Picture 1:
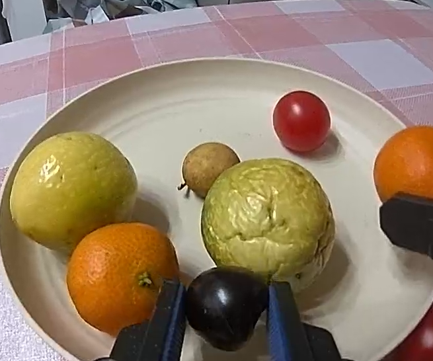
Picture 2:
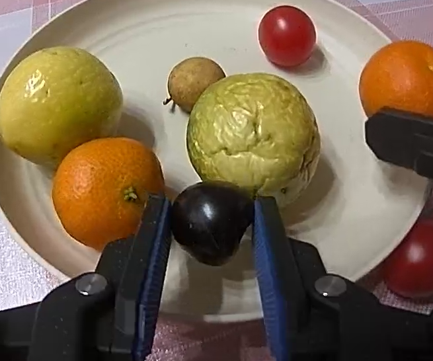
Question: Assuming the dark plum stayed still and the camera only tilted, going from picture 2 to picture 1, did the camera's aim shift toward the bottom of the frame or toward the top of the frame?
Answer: toward the top of the frame

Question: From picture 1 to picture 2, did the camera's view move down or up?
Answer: down

